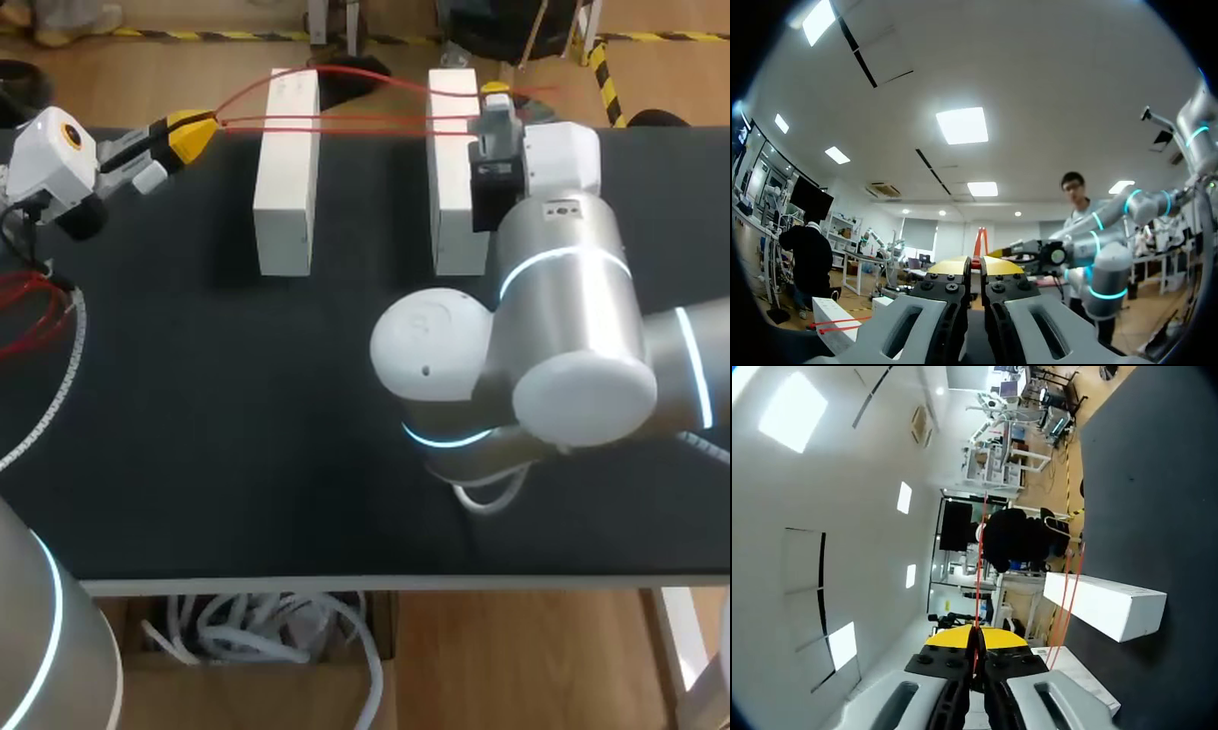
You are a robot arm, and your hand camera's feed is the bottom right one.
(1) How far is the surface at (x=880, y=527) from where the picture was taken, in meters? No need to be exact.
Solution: 2.78
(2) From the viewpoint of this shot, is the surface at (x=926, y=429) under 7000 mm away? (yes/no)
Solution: yes
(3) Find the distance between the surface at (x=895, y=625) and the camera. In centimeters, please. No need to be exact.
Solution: 376
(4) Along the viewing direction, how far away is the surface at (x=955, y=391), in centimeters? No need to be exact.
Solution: 432
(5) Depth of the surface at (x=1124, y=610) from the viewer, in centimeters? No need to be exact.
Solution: 16
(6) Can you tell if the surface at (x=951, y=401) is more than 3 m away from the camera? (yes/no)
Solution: yes
